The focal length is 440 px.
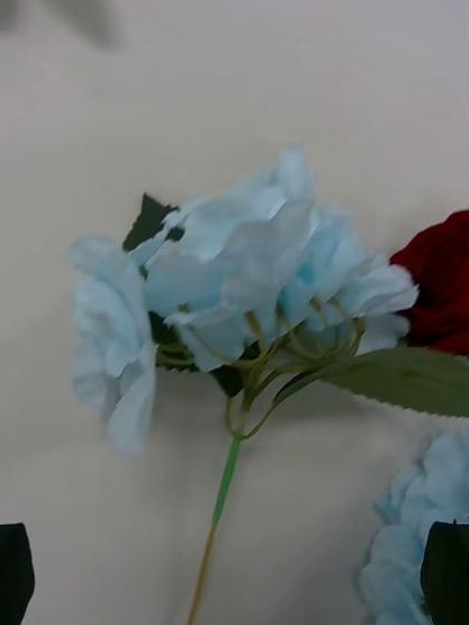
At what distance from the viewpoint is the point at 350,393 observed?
9.84 inches

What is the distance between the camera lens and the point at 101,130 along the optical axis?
9.57 inches

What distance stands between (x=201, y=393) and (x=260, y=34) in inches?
8.71

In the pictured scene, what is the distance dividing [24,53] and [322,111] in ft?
0.570

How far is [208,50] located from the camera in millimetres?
263

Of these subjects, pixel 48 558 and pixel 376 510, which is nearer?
pixel 48 558

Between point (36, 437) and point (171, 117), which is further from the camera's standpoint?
point (171, 117)

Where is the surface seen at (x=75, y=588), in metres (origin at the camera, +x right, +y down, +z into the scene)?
(-0.076, 0.133, 0.208)

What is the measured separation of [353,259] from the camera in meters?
0.171

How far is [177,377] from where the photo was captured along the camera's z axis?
23.2 centimetres

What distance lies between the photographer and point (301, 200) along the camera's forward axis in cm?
15.7

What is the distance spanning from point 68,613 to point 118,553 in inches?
1.35

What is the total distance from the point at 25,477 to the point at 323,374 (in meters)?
0.151

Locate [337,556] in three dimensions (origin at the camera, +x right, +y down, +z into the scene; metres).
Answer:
(0.056, 0.132, 0.236)

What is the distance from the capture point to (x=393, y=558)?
215mm

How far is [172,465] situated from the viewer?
225 mm

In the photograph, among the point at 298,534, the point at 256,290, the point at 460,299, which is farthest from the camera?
the point at 298,534

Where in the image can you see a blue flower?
[233, 283]
